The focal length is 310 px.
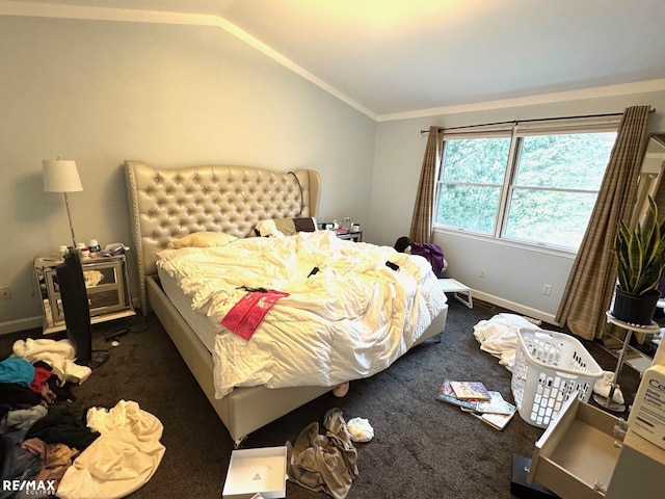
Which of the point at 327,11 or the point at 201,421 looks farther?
the point at 327,11

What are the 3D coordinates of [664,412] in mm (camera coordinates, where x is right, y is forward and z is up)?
(945, 887, -463)

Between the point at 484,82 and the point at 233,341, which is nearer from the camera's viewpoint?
the point at 233,341

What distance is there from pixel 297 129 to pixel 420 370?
3015 mm

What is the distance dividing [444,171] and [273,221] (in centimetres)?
236

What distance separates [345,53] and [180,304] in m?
2.80

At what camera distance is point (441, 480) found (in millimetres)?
1525

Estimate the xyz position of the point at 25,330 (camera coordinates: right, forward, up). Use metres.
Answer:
(-2.57, 2.61, -0.67)

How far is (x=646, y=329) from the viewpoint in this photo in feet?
5.53

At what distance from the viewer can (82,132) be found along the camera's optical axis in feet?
8.43

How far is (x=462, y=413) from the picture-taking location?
77.5 inches

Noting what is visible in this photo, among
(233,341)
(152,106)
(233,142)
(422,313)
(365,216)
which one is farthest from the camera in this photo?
(365,216)

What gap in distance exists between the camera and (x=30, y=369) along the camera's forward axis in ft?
6.03

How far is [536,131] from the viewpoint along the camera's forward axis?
3166mm

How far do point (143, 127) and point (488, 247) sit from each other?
12.6 ft

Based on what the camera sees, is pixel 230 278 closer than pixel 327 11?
Yes

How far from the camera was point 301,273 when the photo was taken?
7.70ft

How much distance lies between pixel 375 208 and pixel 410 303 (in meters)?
2.86

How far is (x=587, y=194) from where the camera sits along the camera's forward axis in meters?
3.03

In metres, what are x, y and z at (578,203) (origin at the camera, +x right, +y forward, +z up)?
(2.44, 3.10, 0.46)

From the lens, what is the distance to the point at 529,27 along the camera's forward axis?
7.28ft

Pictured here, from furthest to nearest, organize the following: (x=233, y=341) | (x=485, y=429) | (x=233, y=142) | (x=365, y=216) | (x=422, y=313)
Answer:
(x=365, y=216)
(x=233, y=142)
(x=422, y=313)
(x=485, y=429)
(x=233, y=341)

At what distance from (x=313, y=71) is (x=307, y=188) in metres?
1.37
